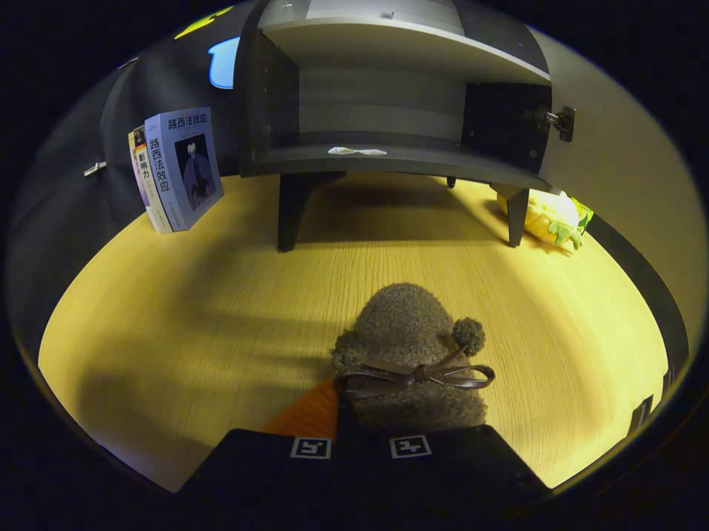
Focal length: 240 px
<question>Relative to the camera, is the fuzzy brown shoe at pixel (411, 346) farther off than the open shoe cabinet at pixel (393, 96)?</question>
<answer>no</answer>
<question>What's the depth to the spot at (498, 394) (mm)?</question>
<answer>146 mm</answer>
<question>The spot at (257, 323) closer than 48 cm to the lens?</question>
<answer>yes</answer>
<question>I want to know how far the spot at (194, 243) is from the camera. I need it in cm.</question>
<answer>31.2 cm</answer>
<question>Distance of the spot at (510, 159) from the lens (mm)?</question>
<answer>274 mm</answer>
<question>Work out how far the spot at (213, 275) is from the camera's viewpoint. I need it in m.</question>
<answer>0.256 m</answer>
